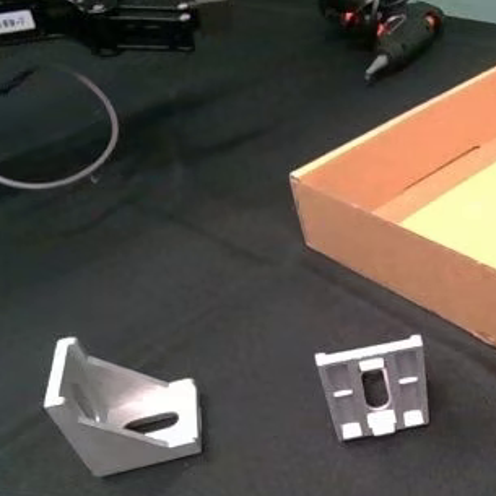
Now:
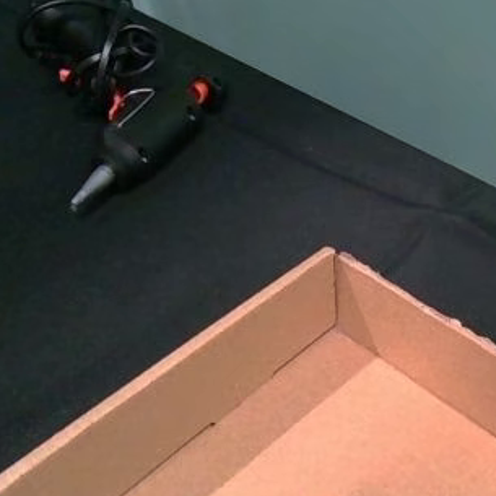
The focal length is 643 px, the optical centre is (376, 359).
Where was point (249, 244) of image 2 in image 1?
hidden
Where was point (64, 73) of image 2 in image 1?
[348, 16]
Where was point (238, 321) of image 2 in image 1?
out of view
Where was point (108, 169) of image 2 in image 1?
[384, 56]
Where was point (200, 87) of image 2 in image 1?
[430, 19]
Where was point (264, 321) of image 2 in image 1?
out of view
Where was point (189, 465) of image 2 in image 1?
[470, 161]
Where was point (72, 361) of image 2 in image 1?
hidden
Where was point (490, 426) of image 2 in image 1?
out of view
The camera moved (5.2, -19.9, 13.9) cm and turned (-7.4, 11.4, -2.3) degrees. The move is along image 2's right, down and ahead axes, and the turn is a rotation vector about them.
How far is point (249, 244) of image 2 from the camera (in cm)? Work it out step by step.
In image 1: hidden, so can't triangulate
Depth: about 29.5 cm
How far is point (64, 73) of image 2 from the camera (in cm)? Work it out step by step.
In image 1: (348, 16)
Lens distortion: small
With the camera's turn undone = (348, 16) rotated by (7.4, -11.4, 2.3) degrees = (226, -115)
Shift in y = -115 - 73 = -188 px
Pixels from centre = -115 - 359 = -474 px
Depth = (focal length * move down - pixels from centre * move ahead) / shift = (643 * (-19.9) - (-474) * 13.9) / (-188) = (-12795.7 - (-6588.6)) / (-188) = -6207.1 / (-188) = 33.0 cm
